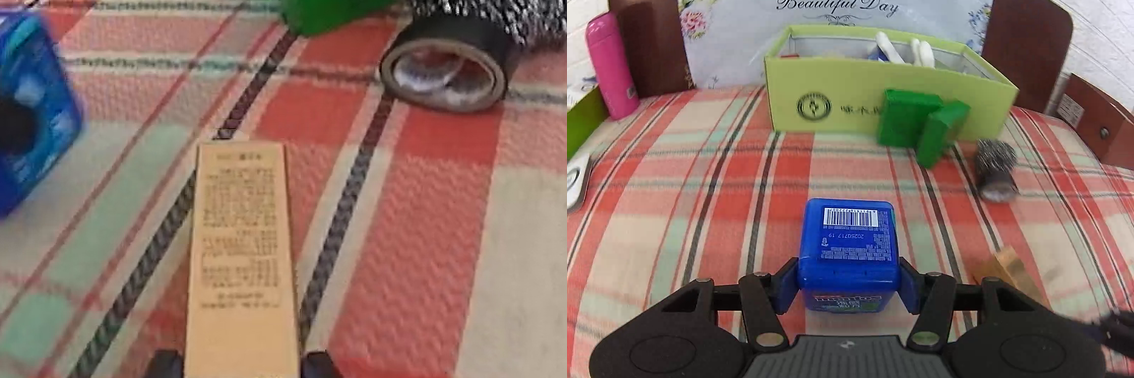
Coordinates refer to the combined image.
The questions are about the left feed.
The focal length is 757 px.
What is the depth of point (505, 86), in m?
0.24
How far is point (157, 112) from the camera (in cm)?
28.5
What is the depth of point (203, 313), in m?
0.14
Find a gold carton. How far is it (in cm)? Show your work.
Pixel: (244, 281)
Edge pixels: (187, 298), (298, 302)
Size in the image = √((298 − 187)² + (302 − 298)²) = 111 px
Physical size ≈ 2.1 cm
Distance = focal length × physical size ÷ size in the image = 757 × 2.1 ÷ 111 = 14.3 cm
